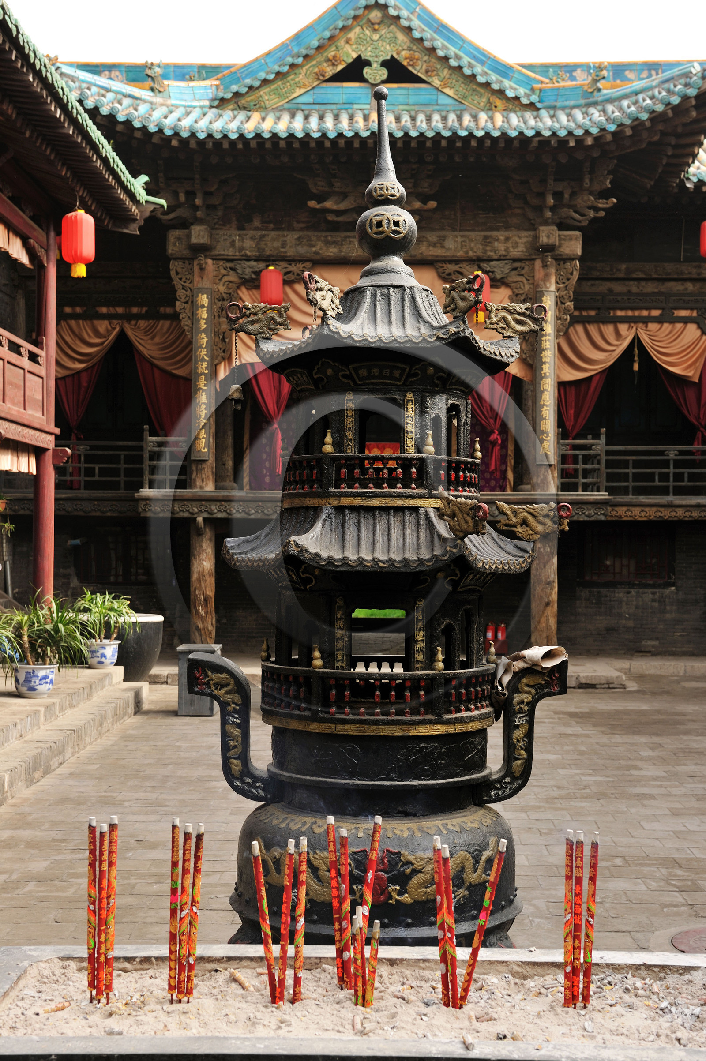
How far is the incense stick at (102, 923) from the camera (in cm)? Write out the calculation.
Endpoints: (103, 823), (99, 1001)
Physical span ≈ 33.2 cm
Apparent span = sqrt((103 - 99)^2 + (1001 - 823)^2) = 178 px
Focal length ≈ 1470 px
Depth = focal length * physical span / apparent span = 1470 * 33.2 / 178 = 274.2 cm
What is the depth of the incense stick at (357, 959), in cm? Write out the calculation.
Endpoints: (357, 914), (357, 1005)
Physical span ≈ 18.4 cm
Apparent span = 1005 - 914 = 91 px
Depth = focal length * physical span / apparent span = 1470 * 18.4 / 91 = 297.2 cm
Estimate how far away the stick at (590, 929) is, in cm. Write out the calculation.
Endpoints: (595, 831), (583, 1006)
Physical span ≈ 32.4 cm
Apparent span = sqrt((595 - 583)^2 + (1006 - 831)^2) = 175 px
Depth = focal length * physical span / apparent span = 1470 * 32.4 / 175 = 272.2 cm
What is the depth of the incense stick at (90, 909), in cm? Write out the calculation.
Endpoints: (92, 816), (92, 1002)
Physical span ≈ 34.7 cm
Apparent span = 1002 - 816 = 186 px
Depth = focal length * physical span / apparent span = 1470 * 34.7 / 186 = 274.2 cm
